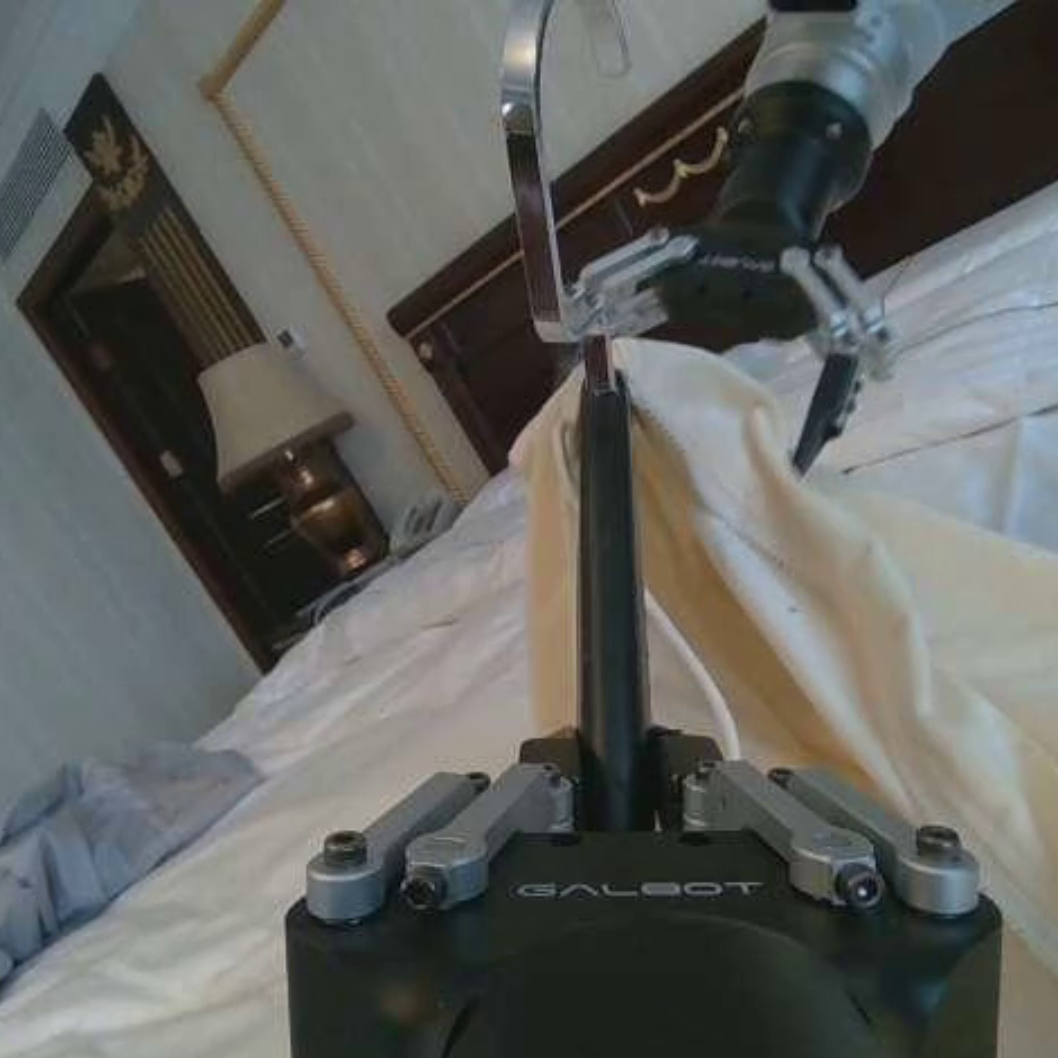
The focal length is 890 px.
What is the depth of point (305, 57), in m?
2.261
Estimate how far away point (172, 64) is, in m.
2.499
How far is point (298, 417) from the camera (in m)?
2.492
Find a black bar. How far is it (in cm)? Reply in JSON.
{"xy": [613, 608], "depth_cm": 23.7}
